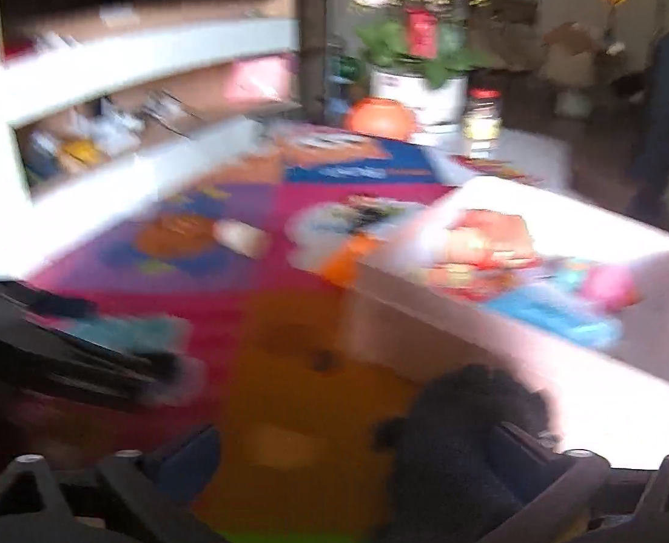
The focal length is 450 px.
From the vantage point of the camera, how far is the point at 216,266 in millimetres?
395

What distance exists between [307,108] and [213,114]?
2.516 ft

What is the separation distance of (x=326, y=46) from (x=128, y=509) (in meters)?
3.127

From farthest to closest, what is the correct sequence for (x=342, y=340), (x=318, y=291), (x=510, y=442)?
(x=318, y=291) > (x=342, y=340) > (x=510, y=442)

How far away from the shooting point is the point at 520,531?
58 millimetres

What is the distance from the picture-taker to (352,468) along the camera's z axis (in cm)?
22.1

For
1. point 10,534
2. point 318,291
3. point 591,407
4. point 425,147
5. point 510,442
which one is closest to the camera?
point 10,534

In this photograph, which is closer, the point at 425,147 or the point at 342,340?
the point at 342,340

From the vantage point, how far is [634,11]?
3.313 m

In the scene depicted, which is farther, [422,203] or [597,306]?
[422,203]

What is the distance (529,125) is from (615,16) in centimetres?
229.5

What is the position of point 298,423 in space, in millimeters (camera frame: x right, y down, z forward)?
(-21, 86, 248)

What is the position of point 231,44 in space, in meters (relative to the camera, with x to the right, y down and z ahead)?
(-0.532, -1.185, 2.100)

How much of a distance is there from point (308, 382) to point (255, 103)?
7.879 feet

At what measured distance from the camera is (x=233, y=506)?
0.658ft

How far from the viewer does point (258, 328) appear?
0.322m

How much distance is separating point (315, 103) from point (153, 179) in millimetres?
1379

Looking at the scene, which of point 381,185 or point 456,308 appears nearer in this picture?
point 456,308

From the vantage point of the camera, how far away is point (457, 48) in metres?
1.171

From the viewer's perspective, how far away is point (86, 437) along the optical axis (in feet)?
0.766

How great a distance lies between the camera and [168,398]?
0.264 m

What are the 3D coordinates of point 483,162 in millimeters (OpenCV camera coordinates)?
(218, -166, 637)

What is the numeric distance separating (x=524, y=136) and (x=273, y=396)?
1279 millimetres
